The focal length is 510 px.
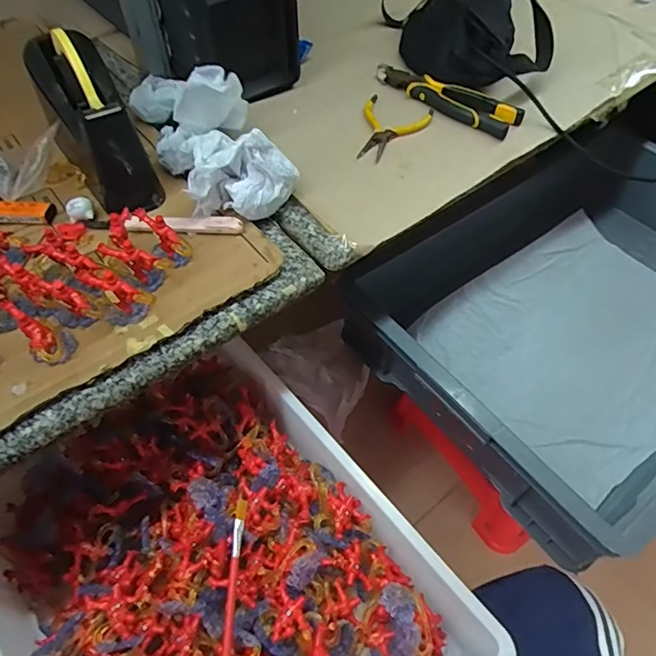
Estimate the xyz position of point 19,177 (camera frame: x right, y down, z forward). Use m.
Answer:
(-0.308, -0.150, 0.511)

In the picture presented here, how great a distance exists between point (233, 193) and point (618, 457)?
566 mm

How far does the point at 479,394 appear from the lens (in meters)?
0.680

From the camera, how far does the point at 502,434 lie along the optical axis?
534mm

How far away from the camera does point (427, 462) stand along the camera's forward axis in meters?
1.143

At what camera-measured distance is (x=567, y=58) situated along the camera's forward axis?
0.721 metres

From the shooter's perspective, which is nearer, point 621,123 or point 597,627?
point 597,627

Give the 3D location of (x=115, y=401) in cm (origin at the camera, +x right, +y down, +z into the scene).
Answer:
(-17.4, 6.0, 41.9)

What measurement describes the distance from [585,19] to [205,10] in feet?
1.993

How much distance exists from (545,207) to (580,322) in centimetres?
20.3

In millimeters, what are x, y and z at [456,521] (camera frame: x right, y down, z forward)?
(273, 412, 1088)

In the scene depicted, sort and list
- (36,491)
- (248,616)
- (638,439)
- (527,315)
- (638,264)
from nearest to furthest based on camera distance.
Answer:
(248,616), (36,491), (638,439), (527,315), (638,264)

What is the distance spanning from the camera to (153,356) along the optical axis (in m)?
0.431

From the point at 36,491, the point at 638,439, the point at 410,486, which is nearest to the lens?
the point at 36,491

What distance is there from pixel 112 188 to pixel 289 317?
90.4 centimetres

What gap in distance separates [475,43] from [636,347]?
0.485 meters

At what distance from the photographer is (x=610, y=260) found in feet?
2.791

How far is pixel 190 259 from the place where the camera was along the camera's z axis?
48.8 centimetres

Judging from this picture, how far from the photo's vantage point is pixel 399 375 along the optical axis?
695 mm

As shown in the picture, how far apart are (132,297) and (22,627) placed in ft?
1.128

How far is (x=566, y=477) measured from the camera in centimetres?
62.5

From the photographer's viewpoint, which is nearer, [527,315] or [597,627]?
[597,627]
